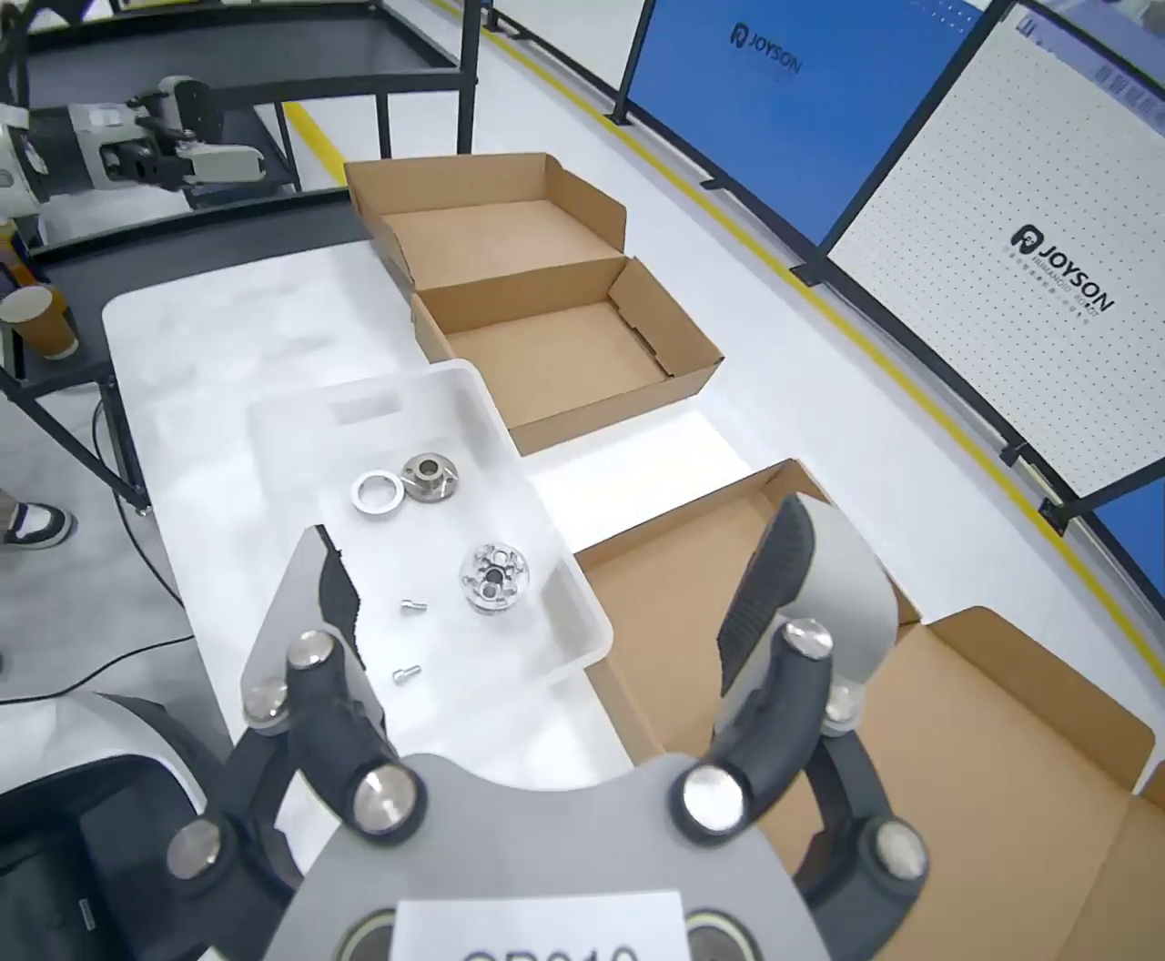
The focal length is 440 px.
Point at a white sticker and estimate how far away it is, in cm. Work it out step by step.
Location: (546, 924)
Edges: (394, 925), (684, 925)
Size in the image = 684 - 394 = 290 px
Physical size: about 3.2 cm
Depth = focal length * physical size / size in the image = 440 * 3.2 / 290 = 4.9 cm
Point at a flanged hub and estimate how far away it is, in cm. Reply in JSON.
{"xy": [427, 475], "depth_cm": 42.8}
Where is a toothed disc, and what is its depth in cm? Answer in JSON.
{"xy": [492, 574], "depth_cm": 38.8}
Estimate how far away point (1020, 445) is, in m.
1.693
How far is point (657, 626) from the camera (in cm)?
42.3
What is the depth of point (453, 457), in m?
0.462
